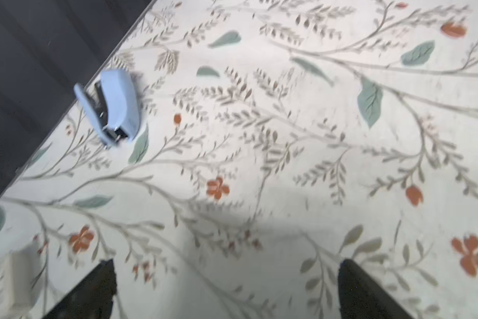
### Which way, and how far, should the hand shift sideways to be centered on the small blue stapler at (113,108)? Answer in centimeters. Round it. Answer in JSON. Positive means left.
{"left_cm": 8}

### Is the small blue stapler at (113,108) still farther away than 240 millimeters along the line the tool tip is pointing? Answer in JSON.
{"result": false}

